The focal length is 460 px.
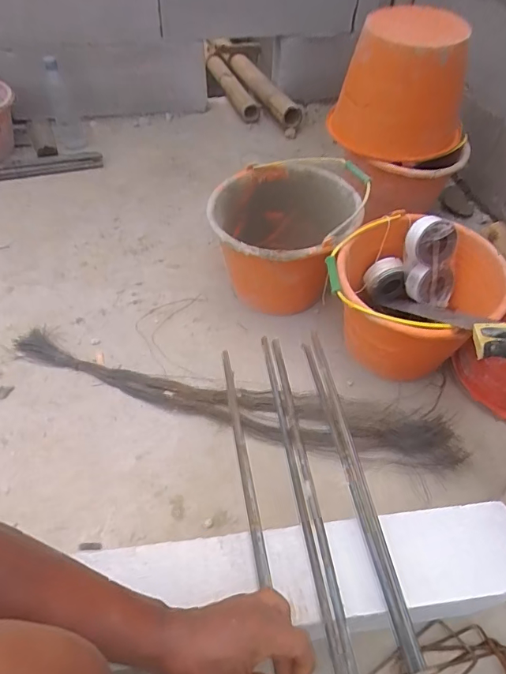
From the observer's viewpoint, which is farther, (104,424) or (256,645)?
(104,424)

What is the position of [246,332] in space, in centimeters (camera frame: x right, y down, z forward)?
(-1.4, -0.9, 101.1)

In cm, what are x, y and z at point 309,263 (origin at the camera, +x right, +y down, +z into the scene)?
(10.8, -14.1, 88.2)

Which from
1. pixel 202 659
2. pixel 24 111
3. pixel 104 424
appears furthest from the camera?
pixel 24 111

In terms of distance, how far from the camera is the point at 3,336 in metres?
1.03

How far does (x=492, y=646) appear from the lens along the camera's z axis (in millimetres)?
639

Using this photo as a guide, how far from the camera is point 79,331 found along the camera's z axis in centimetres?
104.2

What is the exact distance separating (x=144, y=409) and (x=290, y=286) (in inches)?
15.08

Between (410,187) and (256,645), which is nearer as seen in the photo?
(256,645)

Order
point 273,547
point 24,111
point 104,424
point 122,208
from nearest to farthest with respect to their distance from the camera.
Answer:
1. point 273,547
2. point 104,424
3. point 122,208
4. point 24,111

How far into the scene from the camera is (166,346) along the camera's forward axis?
100.9cm

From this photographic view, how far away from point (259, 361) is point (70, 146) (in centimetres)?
120.5

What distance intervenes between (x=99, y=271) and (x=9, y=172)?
57.8cm

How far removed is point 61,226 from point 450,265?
3.498 ft

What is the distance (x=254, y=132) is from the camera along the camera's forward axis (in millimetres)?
1631

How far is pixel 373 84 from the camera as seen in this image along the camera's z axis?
101.2cm

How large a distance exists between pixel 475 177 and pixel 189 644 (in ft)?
4.63

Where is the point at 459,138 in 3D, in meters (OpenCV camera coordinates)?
(0.496, -0.475, 1.099)

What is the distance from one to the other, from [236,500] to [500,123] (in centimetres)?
117.7

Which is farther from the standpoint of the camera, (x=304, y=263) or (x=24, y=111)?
(x=24, y=111)

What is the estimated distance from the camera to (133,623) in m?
0.36

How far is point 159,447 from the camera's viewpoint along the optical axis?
835 millimetres

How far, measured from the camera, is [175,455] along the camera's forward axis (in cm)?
81.7
